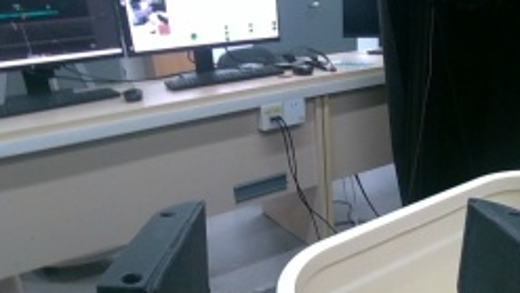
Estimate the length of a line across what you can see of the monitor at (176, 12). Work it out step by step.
Actual span ≈ 58.4 cm
Endpoints: (121, 12), (276, 12)
Span in pixels = 276 − 121 = 155 px
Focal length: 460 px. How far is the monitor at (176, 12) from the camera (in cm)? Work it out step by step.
Distance from the camera = focal length × actual span ÷ span in pixels = 460 × 58.4 ÷ 155 = 173.3 cm
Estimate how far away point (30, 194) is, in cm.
126.6
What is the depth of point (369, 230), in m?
0.188
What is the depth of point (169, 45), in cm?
166.9
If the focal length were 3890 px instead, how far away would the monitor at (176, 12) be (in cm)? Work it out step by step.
Distance from the camera = focal length × actual span ÷ span in pixels = 3890 × 58.4 ÷ 155 = 1465.7 cm
